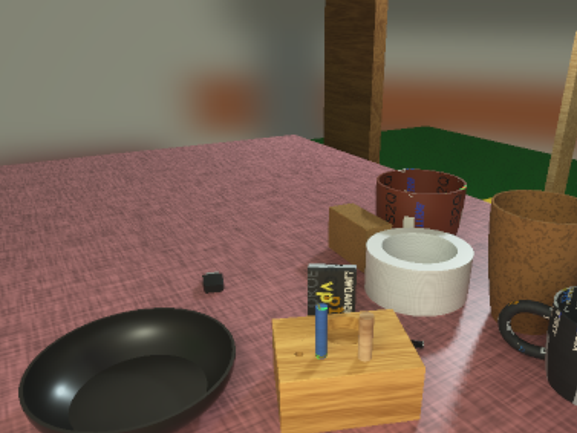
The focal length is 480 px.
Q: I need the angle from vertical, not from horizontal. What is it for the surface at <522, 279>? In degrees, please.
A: About 8°
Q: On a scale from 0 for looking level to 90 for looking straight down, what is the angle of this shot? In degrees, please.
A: About 20°
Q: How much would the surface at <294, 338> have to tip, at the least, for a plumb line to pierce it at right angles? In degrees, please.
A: About 0°
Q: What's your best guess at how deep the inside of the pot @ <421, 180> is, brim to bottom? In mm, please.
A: About 79 mm
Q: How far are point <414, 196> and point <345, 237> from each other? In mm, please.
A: About 91 mm
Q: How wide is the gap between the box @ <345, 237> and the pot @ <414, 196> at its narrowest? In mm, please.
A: About 18 mm
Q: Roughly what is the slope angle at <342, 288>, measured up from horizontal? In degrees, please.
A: About 90°
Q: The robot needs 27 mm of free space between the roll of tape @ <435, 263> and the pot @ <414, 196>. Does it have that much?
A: No
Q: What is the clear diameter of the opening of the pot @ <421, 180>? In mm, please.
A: About 102 mm
